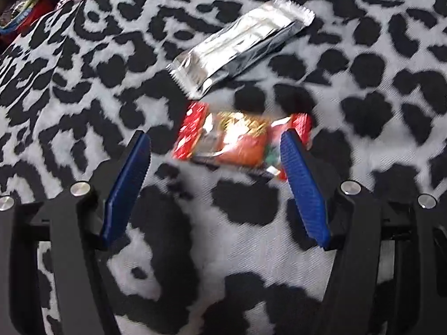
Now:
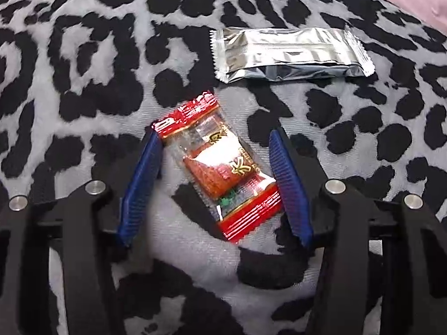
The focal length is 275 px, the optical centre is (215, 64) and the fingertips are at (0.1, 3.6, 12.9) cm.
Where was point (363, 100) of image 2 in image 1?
[320, 45]
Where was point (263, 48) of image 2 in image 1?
[214, 54]
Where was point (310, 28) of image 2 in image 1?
[244, 15]
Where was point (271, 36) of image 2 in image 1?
[216, 40]
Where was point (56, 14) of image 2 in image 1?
[36, 132]
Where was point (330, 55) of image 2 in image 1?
[270, 26]
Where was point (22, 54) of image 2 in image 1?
[28, 180]
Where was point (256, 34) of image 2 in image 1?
[203, 47]
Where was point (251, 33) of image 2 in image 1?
[199, 48]
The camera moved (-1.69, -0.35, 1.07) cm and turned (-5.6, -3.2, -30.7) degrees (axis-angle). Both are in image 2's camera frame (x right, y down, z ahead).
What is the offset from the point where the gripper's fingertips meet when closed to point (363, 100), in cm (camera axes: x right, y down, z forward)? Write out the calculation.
In image 1: (320, 45)
Lens distortion: too large to triangulate
Depth by eye ~ 14.4 cm
Right of the camera ~ 8.7 cm
Down from the camera ~ 2.1 cm
From the fingertips = (right, down, depth) - fingertips = (8.7, 2.1, 14.4) - (0.1, 3.6, 12.9) = (8.6, -1.5, 1.5) cm
If I closed now, would that point be between the fingertips? no
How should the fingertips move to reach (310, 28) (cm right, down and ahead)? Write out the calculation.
In image 1: (244, 15)
Lens distortion: too large to triangulate
Depth by eye ~ 16.6 cm
Right of the camera ~ 6.0 cm
Down from the camera ~ -2.3 cm
From the fingertips = (right, down, depth) - fingertips = (6.0, -2.3, 16.6) - (0.1, 3.6, 12.9) = (5.9, -5.9, 3.7) cm
If I closed now, would that point be between the fingertips? no
